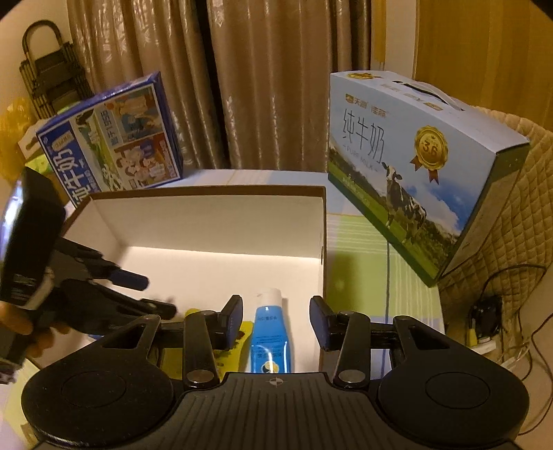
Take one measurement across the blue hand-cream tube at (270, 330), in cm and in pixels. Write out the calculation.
Physical span: about 3.6 cm
Edge pixels: (252, 331), (286, 330)
Span in pixels = sqrt((286 - 252)^2 + (331 - 330)^2) = 34 px
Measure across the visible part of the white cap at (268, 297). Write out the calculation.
Physical span: about 2.8 cm
Edge pixels: (257, 297), (281, 297)
Span in pixels = 281 - 257 = 24 px
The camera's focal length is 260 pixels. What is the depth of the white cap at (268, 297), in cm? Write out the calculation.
Depth = focal length * physical span / span in pixels = 260 * 2.8 / 24 = 30.3 cm
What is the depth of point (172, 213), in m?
0.315
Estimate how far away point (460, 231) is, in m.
0.218
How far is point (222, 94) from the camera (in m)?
1.206
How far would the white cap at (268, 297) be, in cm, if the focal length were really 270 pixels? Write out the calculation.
Depth = focal length * physical span / span in pixels = 270 * 2.8 / 24 = 31.5 cm
